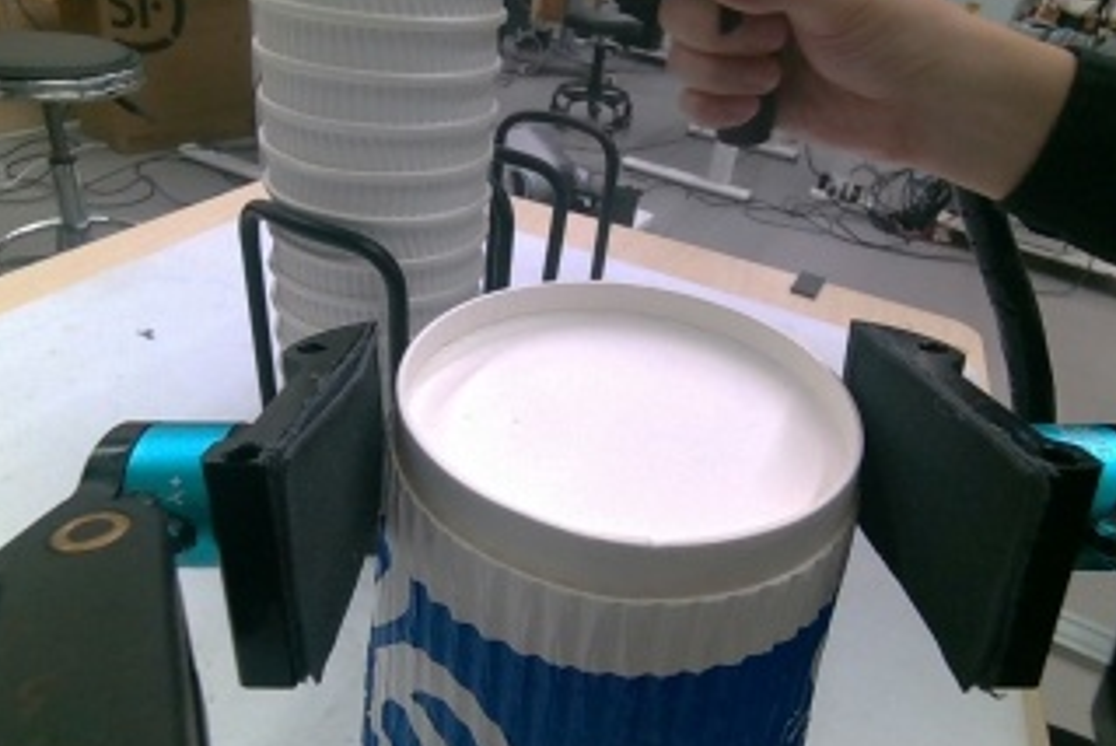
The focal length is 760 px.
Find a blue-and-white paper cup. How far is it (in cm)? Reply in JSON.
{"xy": [620, 523], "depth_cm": 7.5}
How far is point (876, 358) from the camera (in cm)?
9.7
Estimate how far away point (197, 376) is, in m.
0.378
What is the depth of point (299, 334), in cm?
26.6
